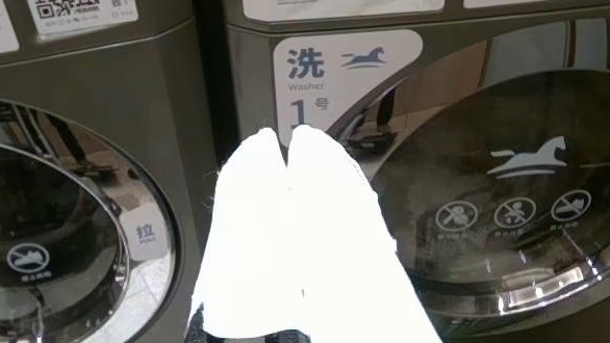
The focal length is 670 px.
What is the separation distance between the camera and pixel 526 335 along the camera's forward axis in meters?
1.080

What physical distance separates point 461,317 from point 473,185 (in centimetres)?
25.0

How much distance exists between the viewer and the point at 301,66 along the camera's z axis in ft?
2.276

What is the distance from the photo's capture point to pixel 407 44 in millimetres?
686

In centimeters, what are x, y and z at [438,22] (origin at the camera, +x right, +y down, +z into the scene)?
(12.4, -14.4, 67.2)

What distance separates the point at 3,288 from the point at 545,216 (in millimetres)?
731

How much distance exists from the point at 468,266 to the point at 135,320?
1.577ft

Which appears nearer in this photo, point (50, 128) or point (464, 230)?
point (50, 128)

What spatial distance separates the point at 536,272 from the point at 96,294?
628mm

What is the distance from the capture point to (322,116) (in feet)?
2.413

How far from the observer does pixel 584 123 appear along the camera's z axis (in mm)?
820

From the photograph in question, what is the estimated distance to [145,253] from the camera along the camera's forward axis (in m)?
0.879

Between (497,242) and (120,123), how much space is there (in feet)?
1.740

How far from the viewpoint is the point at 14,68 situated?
650 millimetres

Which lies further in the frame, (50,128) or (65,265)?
(65,265)

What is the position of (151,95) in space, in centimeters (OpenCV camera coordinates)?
(-16.8, -8.3, 71.8)

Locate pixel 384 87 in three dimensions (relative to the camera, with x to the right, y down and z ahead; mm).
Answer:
(78, -88, 722)

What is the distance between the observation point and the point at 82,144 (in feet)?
2.429

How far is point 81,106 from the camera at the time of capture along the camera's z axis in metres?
0.702

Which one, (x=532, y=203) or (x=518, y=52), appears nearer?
(x=518, y=52)

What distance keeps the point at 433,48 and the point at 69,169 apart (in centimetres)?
42.2
